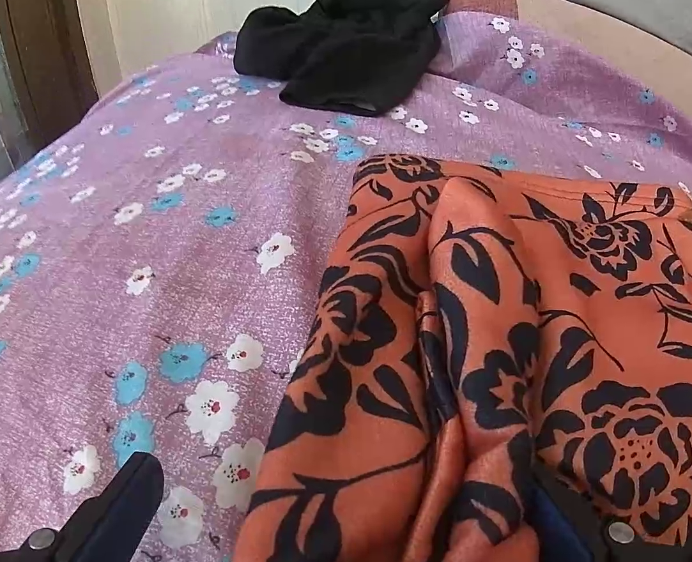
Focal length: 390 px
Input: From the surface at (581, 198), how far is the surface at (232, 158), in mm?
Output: 262 millimetres.
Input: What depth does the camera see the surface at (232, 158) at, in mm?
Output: 304 millimetres.
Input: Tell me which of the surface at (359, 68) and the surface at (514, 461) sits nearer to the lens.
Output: The surface at (514, 461).
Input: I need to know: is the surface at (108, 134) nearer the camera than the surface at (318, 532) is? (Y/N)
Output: N.
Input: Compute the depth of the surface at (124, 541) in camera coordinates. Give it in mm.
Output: 69 millimetres.
